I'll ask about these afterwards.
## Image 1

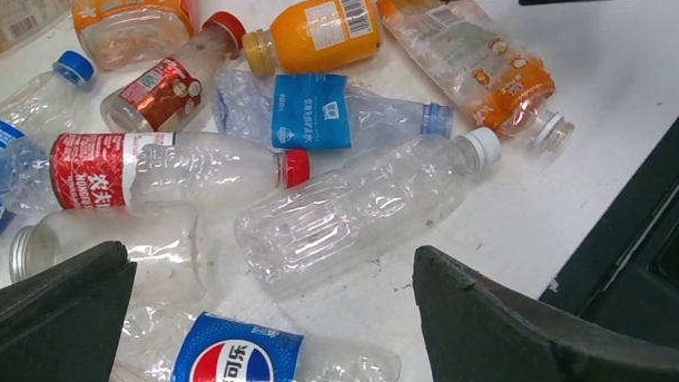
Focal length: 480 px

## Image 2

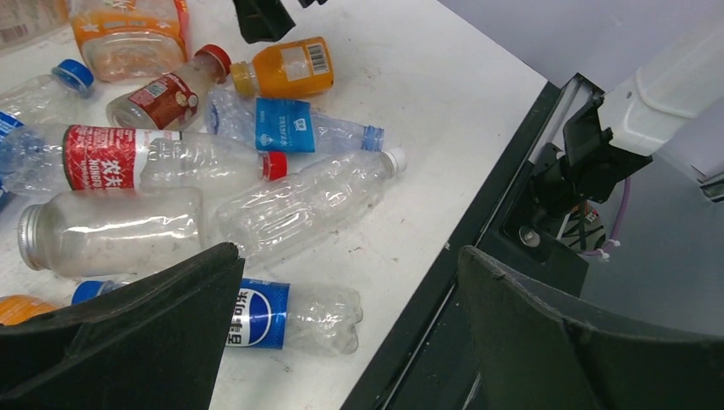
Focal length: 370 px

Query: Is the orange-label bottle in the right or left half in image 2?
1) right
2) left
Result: 2
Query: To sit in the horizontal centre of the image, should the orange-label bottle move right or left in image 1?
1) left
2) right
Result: 1
